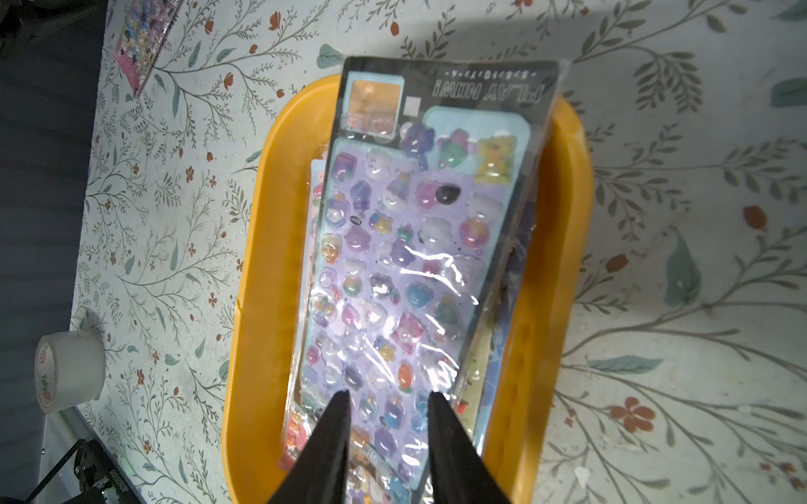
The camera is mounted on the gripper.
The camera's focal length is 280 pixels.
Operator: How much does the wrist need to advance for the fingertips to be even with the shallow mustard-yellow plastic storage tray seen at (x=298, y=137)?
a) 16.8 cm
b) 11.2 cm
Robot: b) 11.2 cm
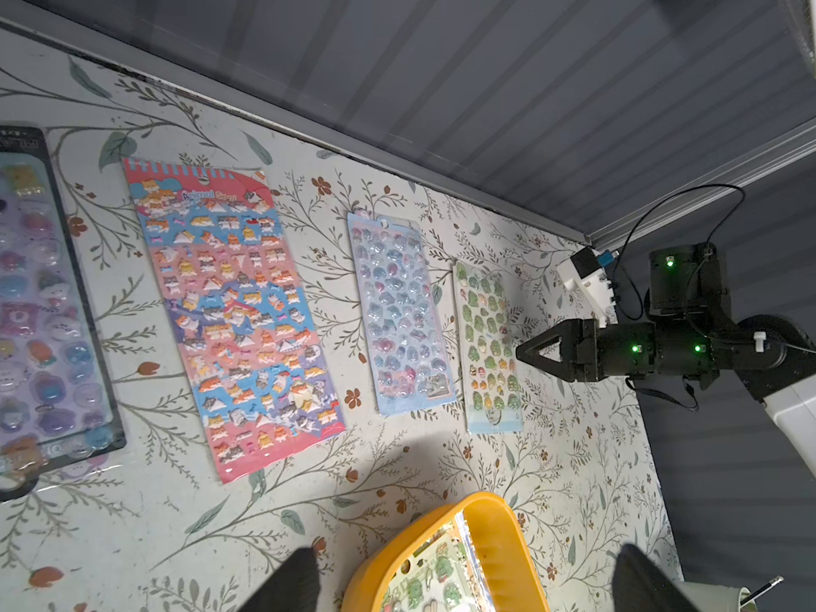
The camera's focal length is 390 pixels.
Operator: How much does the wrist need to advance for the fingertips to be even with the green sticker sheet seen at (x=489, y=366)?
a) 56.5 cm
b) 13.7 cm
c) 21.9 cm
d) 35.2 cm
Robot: d) 35.2 cm
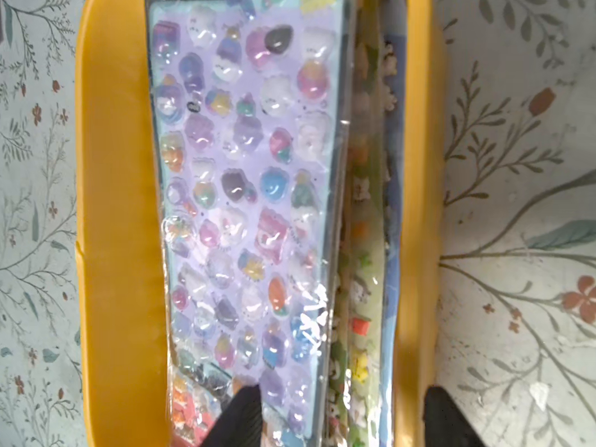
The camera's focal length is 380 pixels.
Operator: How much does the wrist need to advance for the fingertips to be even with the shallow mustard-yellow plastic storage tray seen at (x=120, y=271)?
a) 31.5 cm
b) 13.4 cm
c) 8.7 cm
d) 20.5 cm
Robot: c) 8.7 cm
